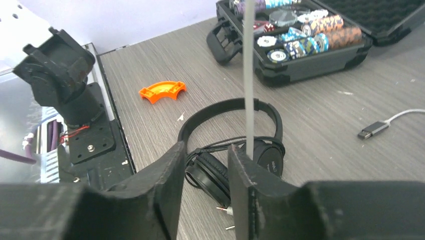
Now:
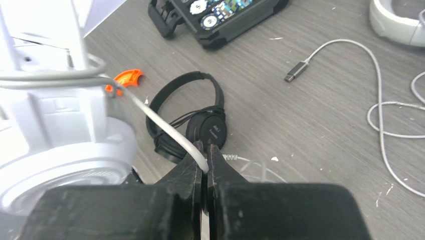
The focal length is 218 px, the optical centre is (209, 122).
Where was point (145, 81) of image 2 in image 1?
[186, 97]
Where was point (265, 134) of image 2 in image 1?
hidden
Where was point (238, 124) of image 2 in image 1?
[295, 172]
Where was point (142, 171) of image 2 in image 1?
hidden
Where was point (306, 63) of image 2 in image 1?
[387, 124]
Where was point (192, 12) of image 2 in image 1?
[259, 44]
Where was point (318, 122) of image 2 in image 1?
hidden
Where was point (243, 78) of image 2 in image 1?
[305, 122]
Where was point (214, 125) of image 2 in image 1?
[273, 161]
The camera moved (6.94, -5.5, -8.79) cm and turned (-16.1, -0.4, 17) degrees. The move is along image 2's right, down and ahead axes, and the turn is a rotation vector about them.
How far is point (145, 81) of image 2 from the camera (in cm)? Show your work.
Same point in image 1: (186, 97)
Lens distortion: small
Corrected for the turn = (186, 97) rotated by (16.1, 0.4, -17) degrees = (170, 41)
Shift in y = 41 − 81 = -40 px
Pixels from centre = 41 − 122 = -81 px
Depth = (focal length × move down − pixels from centre × move ahead) ÷ shift = (218 × (-5.5) − (-81) × (-8.79)) ÷ (-40) = (-1199 − 711.99) ÷ (-40) = -1910.99 ÷ (-40) = 47.8 cm
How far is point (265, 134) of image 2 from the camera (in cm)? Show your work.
Same point in image 1: hidden, so can't triangulate
Depth ≈ 36.4 cm
